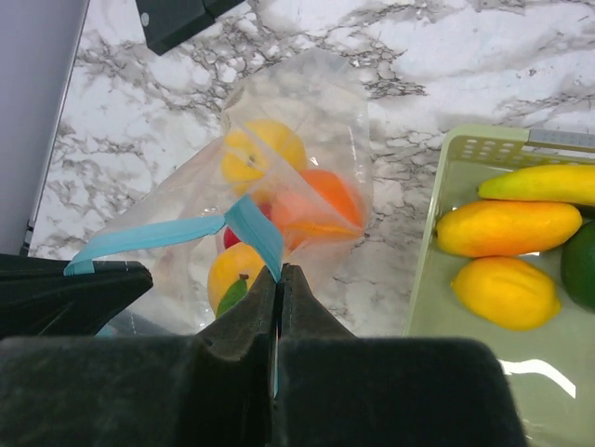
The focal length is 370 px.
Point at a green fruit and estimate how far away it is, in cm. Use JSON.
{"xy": [581, 266], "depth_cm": 29.9}
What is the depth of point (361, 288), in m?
0.419
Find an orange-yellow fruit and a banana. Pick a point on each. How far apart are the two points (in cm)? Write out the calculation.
Orange-yellow fruit: pixel (507, 226), depth ~ 31.7 cm
Banana: pixel (543, 183), depth ~ 30.4 cm
Difference in the image plane ~ 4.3 cm
Depth difference = 31.7 - 30.4 = 1.3 cm
Straight-line distance = sqrt(difference in the image plane**2 + depth difference**2) = sqrt(4.3**2 + 1.3**2) = 4.5 cm
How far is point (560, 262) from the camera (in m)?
0.349
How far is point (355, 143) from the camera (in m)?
0.424
